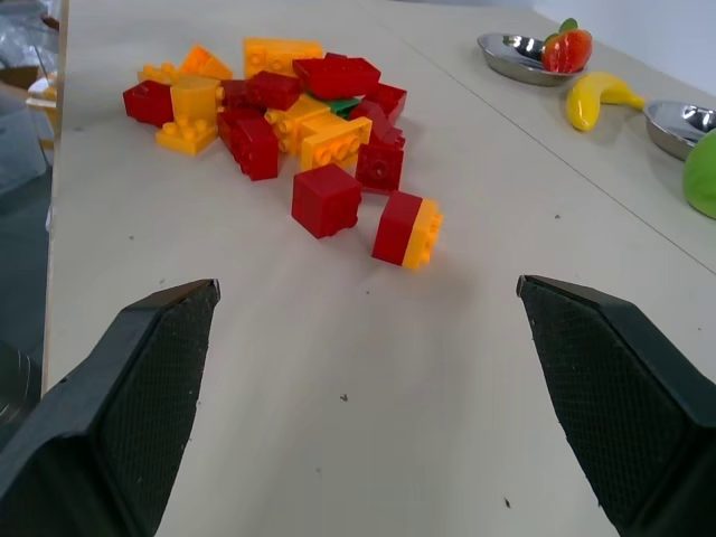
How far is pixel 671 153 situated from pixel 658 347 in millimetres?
493

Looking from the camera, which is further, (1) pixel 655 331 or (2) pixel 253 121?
(2) pixel 253 121

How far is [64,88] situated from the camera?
1.202 ft

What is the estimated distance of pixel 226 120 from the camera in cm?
32.0

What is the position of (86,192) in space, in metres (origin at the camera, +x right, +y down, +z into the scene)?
(-0.167, -0.046, 0.276)

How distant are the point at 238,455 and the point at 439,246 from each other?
17.6 cm

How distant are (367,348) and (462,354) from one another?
49mm

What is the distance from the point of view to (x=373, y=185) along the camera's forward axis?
0.309 meters

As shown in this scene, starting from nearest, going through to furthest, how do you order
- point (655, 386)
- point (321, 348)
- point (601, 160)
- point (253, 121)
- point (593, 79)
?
point (655, 386) < point (321, 348) < point (253, 121) < point (601, 160) < point (593, 79)

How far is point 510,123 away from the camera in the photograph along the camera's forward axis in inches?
17.67

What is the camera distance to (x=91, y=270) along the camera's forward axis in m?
0.231

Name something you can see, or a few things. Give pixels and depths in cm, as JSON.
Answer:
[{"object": "green block", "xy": [342, 107], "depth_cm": 34.4}]

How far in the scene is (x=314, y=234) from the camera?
27.5 cm

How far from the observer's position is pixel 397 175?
1.017 ft

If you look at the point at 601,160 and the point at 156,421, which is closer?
the point at 156,421

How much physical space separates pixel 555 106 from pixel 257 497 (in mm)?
510

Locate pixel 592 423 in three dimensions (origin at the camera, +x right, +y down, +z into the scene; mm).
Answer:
(41, 27, 75)

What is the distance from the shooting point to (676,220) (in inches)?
13.98
